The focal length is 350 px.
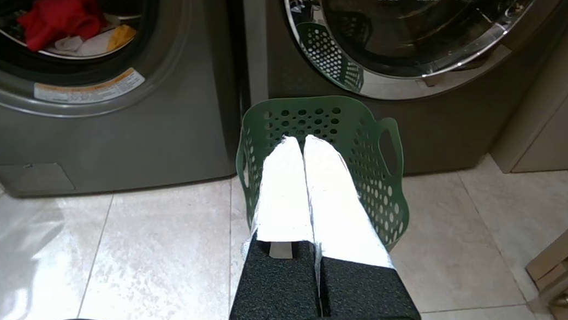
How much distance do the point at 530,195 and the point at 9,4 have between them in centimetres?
140.8

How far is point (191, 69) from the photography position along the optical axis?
75.0 cm

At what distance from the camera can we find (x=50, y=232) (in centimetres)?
91.6

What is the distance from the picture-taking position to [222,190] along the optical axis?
1.016m

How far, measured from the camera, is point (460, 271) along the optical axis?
879mm

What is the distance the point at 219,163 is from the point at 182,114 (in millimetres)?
195

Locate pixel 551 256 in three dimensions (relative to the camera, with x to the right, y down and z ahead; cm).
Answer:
(61.8, 22.3, 83.4)

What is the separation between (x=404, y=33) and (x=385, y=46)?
0.139 feet

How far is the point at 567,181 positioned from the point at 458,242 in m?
0.431

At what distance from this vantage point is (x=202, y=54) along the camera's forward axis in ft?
2.394

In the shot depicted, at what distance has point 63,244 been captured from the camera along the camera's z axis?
2.928 ft

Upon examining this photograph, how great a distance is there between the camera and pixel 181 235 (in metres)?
0.914

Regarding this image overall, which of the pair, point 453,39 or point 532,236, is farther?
point 532,236

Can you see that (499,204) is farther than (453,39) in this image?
Yes

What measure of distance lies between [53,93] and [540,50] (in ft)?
3.422

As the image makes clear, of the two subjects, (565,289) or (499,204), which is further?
(499,204)

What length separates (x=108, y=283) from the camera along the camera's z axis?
0.821 m

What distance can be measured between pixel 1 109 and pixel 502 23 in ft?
3.452

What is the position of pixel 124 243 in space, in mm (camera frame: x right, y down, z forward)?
(-408, 213, 895)

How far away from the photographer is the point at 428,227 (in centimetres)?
94.7

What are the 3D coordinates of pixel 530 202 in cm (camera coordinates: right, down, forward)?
(69.0, 12.0, 101.2)
